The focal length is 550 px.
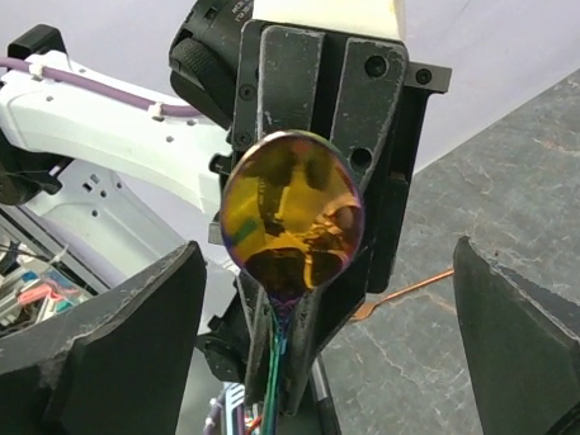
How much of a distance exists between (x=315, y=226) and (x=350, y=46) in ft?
0.269

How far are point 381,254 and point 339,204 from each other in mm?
100

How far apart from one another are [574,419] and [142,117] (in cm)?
33.6

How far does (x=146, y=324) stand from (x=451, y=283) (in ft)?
1.757

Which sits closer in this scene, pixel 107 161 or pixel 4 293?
pixel 107 161

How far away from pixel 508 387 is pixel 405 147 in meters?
0.133

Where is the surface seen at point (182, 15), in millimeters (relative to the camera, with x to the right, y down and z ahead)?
(-137, -259, 703)

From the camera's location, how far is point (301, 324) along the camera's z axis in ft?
0.528

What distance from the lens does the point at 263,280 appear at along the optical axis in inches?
5.35

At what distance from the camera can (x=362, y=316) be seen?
645 millimetres

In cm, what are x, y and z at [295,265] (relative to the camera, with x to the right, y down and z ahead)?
(0.2, 1.1, 13.3)

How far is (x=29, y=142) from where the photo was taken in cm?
40.4

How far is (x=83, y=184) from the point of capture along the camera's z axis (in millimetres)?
462

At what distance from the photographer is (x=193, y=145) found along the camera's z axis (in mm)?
351

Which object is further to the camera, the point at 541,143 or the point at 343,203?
the point at 541,143

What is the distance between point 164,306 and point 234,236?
0.077ft

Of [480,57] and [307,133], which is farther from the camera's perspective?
[480,57]

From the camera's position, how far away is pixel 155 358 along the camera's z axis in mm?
113

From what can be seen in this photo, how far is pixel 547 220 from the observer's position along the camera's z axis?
1.905 feet

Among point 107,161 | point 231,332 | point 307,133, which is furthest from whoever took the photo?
point 231,332

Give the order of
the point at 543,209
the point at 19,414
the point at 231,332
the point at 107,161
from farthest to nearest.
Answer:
the point at 543,209 → the point at 231,332 → the point at 107,161 → the point at 19,414

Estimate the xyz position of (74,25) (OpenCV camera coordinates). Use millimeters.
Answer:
(-267, -240, 694)

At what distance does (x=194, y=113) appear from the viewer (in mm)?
361
